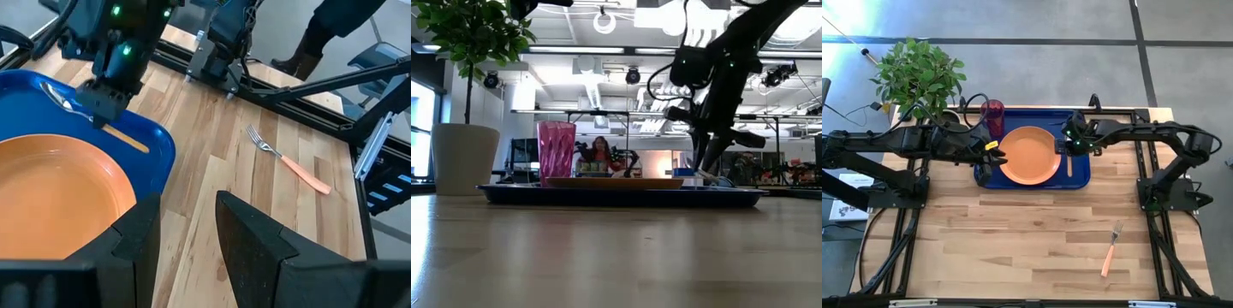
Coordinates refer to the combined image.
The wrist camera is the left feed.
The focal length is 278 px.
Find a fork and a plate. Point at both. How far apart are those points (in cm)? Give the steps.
Fork: at (291, 163), depth: about 57.0 cm
Plate: at (27, 197), depth: about 39.1 cm
Offset in the image plane: about 45.6 cm
Depth offset = 57.0 - 39.1 = 17.9 cm
Distance = sqrt(offset in the image plane^2 + depth offset^2) = sqrt(45.6^2 + 17.9^2) = 49.0 cm
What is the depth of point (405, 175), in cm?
67.1
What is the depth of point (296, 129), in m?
0.649
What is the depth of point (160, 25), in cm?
32.0
